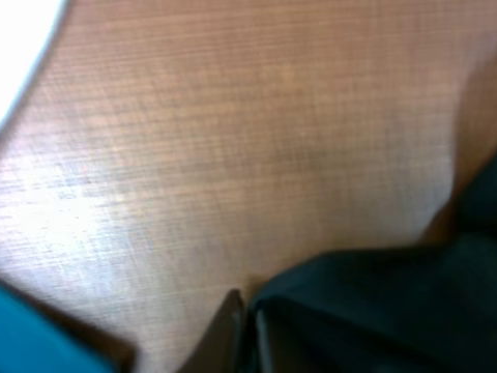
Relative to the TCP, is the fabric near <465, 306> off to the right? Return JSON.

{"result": true}

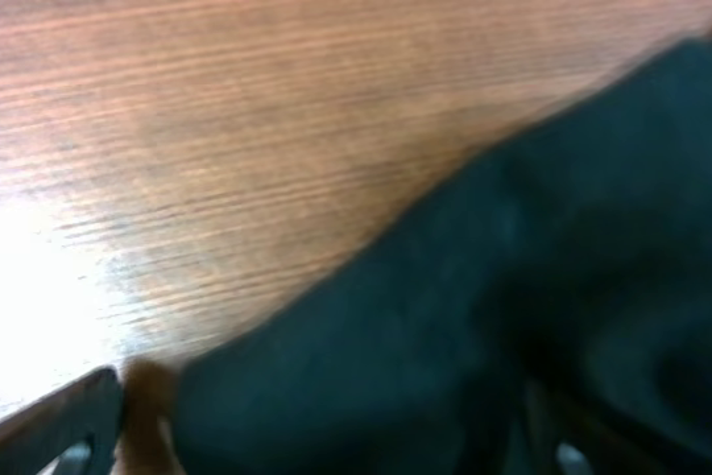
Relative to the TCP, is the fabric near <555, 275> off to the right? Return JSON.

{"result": true}

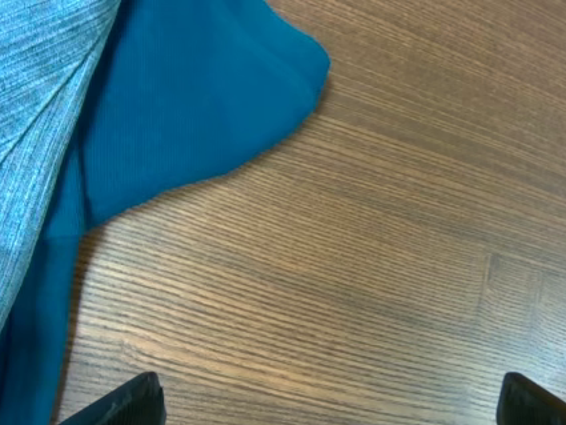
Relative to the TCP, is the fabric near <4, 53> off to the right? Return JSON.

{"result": false}

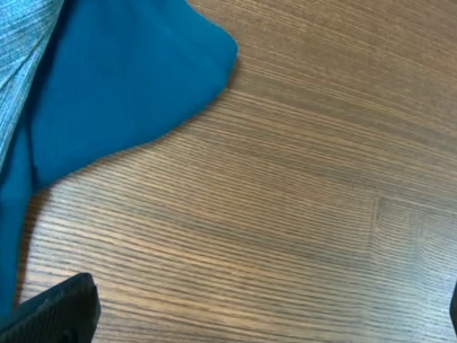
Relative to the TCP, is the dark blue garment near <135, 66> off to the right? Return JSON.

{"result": false}

